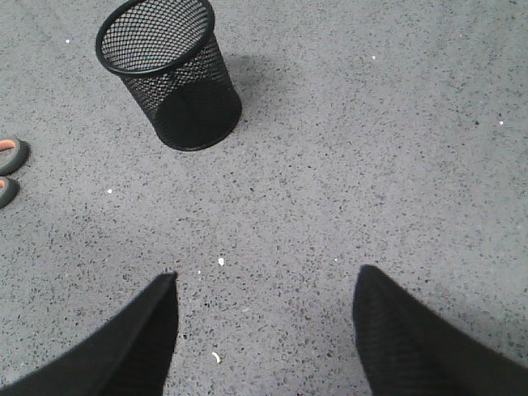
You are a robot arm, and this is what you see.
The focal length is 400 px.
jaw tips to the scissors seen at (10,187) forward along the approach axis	0.240m
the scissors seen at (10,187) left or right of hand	left
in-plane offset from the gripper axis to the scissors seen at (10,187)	left 0.223m, down 0.053m
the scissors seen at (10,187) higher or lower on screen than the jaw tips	higher
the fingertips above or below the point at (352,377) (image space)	above
